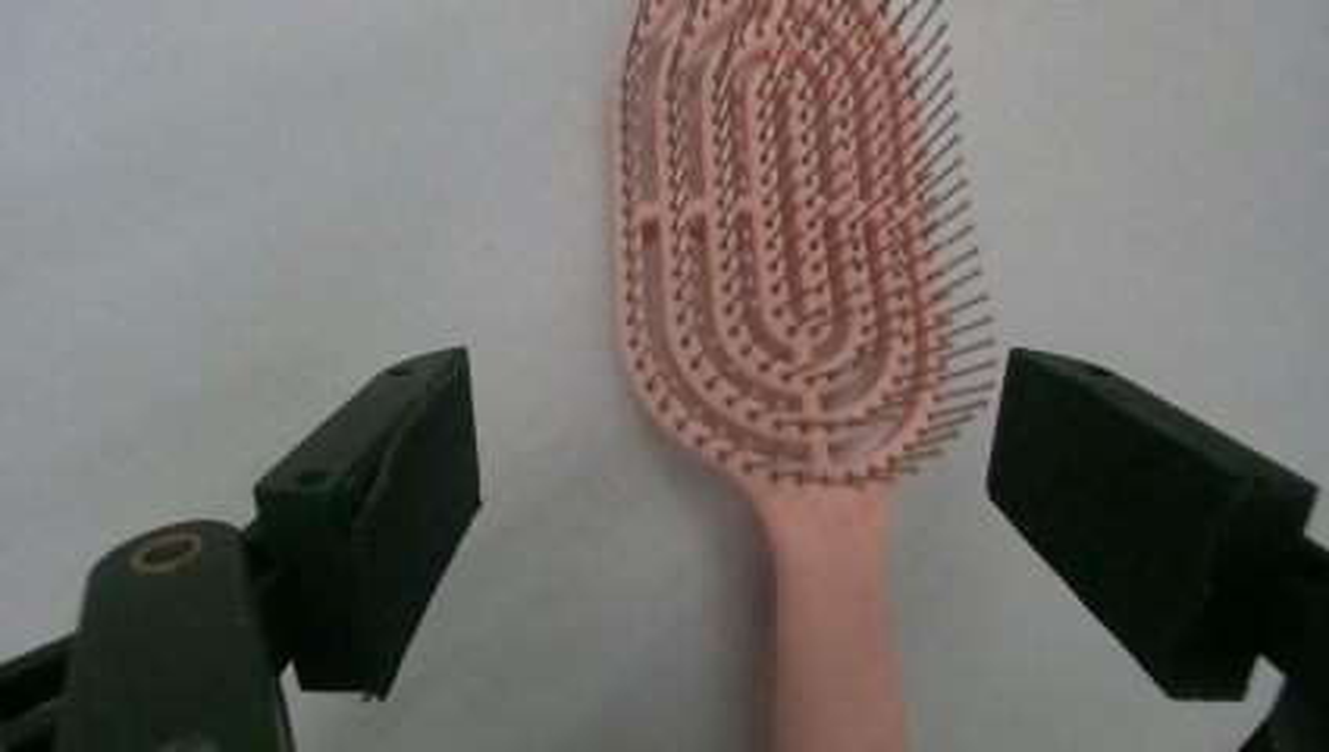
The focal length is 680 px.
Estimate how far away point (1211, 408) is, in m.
0.164
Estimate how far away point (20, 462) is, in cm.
13.0
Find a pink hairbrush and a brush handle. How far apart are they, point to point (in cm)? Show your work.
Pink hairbrush: pixel (803, 343), depth ≈ 14.3 cm
Brush handle: pixel (838, 678), depth ≈ 12.3 cm
Difference across the image ≈ 6.2 cm
Depth difference = 14.3 − 12.3 = 2.0 cm
Distance = √(difference across the image² + depth difference²) = √(6.2² + 2.0²) = 6.5 cm
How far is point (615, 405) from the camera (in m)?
0.146
